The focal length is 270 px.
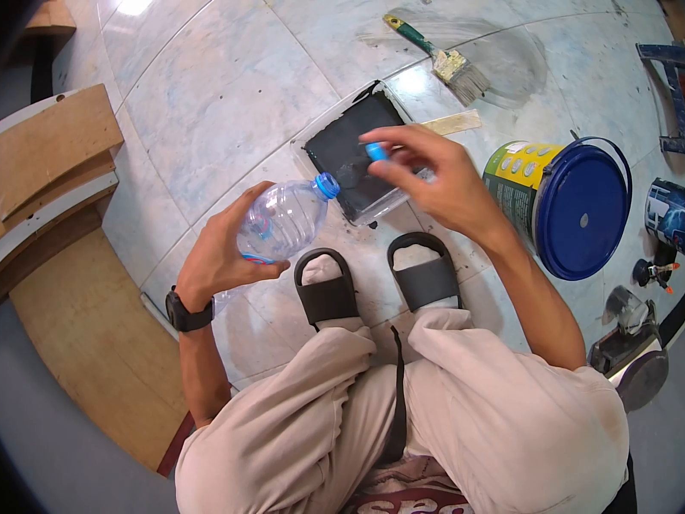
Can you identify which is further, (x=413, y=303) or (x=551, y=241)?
(x=413, y=303)

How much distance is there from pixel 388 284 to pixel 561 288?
42.4 centimetres

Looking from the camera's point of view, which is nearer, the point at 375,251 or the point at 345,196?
the point at 345,196

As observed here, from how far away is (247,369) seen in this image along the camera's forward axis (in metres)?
0.64

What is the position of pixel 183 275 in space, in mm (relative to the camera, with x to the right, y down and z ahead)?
(-192, 22, 277)

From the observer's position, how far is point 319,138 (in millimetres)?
381

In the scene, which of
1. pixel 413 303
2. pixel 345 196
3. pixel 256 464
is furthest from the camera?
pixel 413 303

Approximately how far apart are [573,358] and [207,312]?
451 mm

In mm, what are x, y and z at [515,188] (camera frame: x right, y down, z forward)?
(231, -93, 293)

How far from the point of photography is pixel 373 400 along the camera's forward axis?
330 millimetres

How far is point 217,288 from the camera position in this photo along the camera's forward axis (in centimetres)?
28.4

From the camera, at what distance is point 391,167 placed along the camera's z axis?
244 millimetres

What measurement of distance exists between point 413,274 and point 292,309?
0.27m

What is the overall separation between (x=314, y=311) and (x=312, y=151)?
0.29 meters

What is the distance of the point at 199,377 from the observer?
0.964ft

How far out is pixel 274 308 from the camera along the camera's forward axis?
1.817ft

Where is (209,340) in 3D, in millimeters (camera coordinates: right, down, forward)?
(-178, 110, 308)

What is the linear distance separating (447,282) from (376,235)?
0.498ft

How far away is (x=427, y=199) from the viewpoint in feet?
0.76

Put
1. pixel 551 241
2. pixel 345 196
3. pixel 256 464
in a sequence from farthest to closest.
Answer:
pixel 345 196, pixel 551 241, pixel 256 464

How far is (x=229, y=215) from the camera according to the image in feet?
0.93

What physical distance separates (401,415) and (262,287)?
0.36 meters
